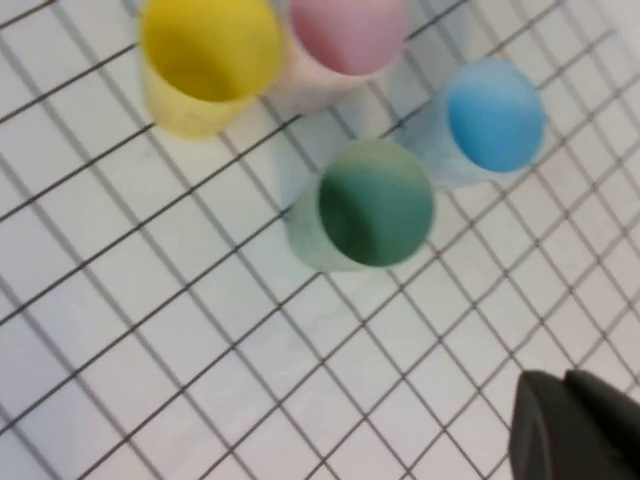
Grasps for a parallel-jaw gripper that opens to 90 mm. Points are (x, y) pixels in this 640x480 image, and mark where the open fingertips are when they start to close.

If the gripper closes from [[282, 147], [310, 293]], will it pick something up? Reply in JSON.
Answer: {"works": false, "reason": "slips"}

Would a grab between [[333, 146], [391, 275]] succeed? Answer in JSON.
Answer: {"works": true}

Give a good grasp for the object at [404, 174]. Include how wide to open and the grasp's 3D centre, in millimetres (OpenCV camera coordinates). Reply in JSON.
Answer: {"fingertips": [[324, 147], [388, 279]], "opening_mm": 90, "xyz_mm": [24, -24, 370]}

